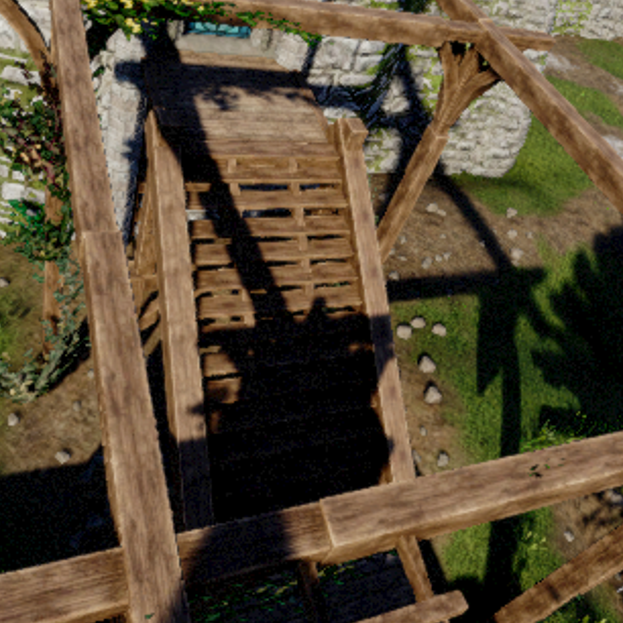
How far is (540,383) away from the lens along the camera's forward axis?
1439 centimetres

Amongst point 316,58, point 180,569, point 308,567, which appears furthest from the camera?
point 316,58

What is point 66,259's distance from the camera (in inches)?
379

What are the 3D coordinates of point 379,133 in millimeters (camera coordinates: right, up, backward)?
(1913, 5022, -17601)

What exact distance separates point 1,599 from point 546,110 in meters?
7.56

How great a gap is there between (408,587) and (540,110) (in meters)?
6.55

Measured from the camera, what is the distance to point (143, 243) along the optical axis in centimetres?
1048

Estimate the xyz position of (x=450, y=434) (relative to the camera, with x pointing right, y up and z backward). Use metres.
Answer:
(2.58, -2.17, -12.41)

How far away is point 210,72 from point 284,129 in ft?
6.01

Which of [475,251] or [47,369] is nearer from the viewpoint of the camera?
[47,369]

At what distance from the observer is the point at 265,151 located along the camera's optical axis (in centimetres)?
988

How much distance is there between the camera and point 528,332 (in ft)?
52.2

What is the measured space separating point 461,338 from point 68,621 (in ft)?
40.0

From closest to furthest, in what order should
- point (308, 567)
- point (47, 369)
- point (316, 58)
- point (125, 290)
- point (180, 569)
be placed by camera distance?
point (180, 569) < point (308, 567) < point (125, 290) < point (47, 369) < point (316, 58)

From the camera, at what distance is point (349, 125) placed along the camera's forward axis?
10.0 m

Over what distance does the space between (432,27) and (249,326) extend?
4884 millimetres

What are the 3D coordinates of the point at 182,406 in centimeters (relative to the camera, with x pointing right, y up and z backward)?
(-166, -116, -869)

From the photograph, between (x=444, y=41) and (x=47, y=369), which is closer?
(x=444, y=41)

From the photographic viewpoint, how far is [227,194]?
958 cm

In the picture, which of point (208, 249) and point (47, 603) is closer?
point (47, 603)

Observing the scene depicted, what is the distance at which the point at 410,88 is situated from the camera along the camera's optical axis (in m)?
17.0

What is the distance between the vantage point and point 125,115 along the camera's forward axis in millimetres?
11518

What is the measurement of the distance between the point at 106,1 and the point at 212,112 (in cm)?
380
